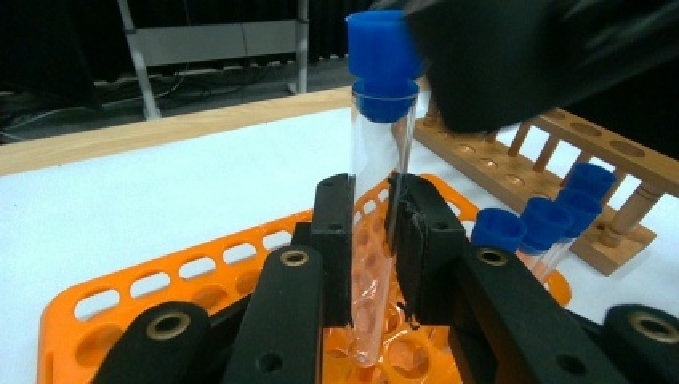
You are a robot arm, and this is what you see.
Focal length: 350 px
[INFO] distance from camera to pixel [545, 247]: 13.1 cm
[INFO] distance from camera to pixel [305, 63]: 177.0 cm
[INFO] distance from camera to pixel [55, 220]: 26.1 cm
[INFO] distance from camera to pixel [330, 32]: 227.0 cm
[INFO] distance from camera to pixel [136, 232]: 25.8 cm
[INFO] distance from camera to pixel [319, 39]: 225.2 cm
